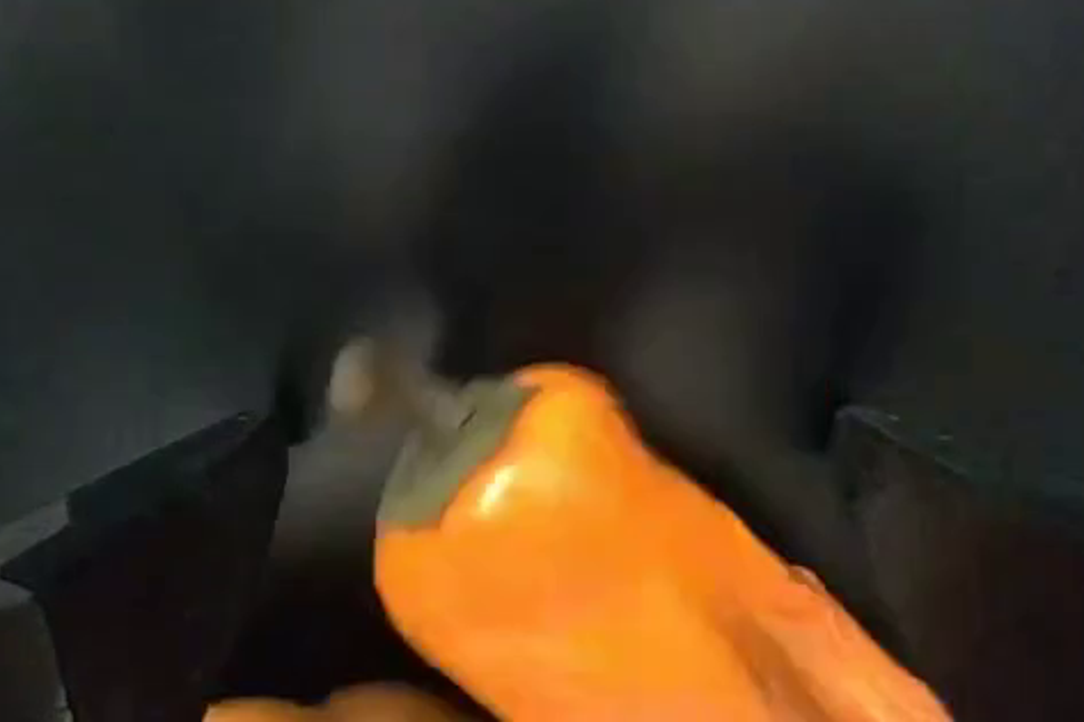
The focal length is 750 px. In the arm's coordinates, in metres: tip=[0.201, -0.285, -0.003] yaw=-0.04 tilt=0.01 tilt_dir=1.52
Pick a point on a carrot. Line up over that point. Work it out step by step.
Carrot: pixel (610, 562)
Where the gripper would land: (569, 446)
Error right in the image ≈ 0.003 m
Error up in the image ≈ -0.004 m
Image right, in the arm's axes = (cos(yaw), sin(yaw)) = (cos(-0.04), sin(-0.04)) = (0.999, -0.040)
Image up, in the arm's axes = (-sin(yaw), cos(yaw)) = (0.040, 0.999)
Move = error right · image right + error up · image up = 0.003 · (0.999, -0.040) + (-0.004) · (0.040, 0.999) = (0.003, -0.004) m
New position = tip + move = (0.201, -0.285) + (0.003, -0.004) = (0.204, -0.289) m
Length of the move = √(0.003² + (-0.004)²) = 0.005 m
Lined up before moving (within 0.02 m)? 0.005 < 0.02, so yes
